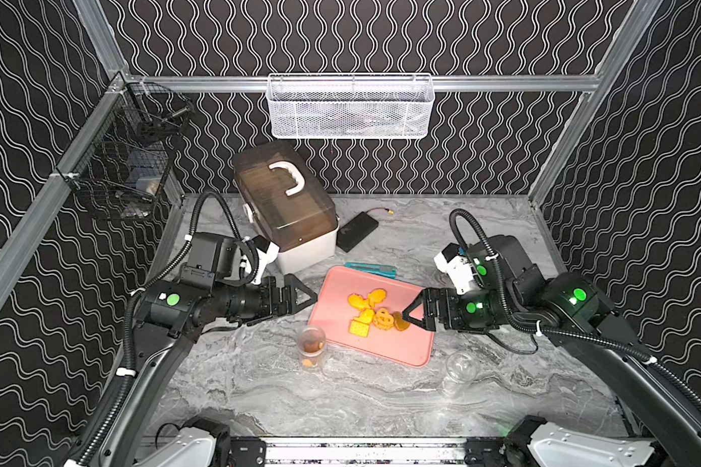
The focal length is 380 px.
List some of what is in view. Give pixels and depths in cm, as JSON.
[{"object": "clear jar dark cookies", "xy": [312, 343], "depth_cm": 85.1}, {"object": "square waffle cookie", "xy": [355, 327], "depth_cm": 92.7}, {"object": "black battery pack", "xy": [360, 226], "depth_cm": 112.2}]
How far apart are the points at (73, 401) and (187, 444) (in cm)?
36.4
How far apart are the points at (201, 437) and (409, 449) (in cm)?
42.4
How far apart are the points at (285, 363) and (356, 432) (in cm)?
22.0
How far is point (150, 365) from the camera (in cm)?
43.6
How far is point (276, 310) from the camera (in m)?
0.593
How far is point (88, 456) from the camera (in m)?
0.386
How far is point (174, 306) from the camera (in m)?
0.471
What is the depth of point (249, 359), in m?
0.894
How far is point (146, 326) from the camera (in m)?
0.460
